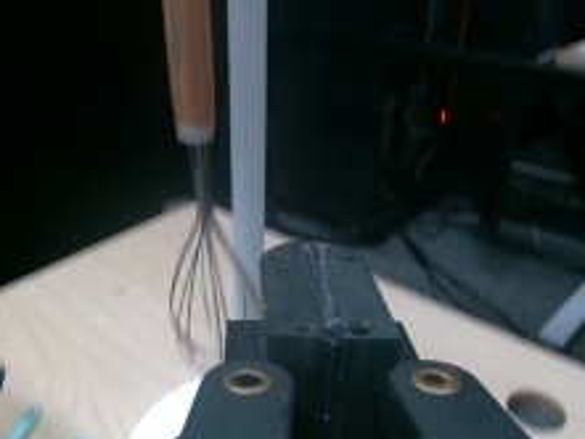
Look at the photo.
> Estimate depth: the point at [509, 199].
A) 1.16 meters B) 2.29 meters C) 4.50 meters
B)
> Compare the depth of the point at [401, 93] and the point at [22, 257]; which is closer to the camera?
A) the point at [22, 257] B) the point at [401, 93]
A)
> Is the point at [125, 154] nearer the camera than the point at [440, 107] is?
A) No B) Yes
B)
